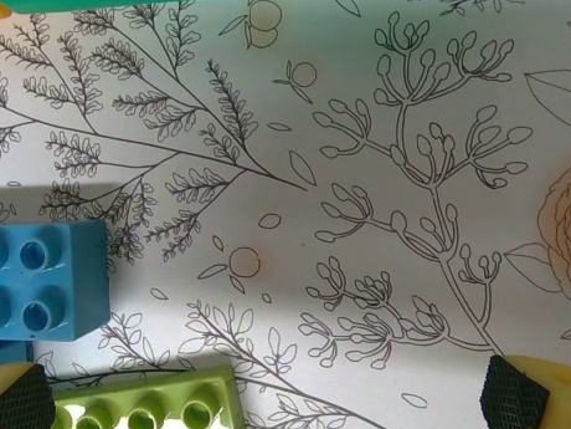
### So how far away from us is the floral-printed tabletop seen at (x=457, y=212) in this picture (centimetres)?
approximately 12.9 centimetres

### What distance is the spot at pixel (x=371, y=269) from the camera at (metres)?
approximately 0.133 metres

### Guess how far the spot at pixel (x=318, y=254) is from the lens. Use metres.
approximately 0.135 metres

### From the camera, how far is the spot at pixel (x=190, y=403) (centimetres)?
approximately 12.7 centimetres

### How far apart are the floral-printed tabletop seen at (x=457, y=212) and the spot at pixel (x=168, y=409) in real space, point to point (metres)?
approximately 0.094 metres

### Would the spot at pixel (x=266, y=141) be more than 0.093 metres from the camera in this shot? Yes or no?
yes

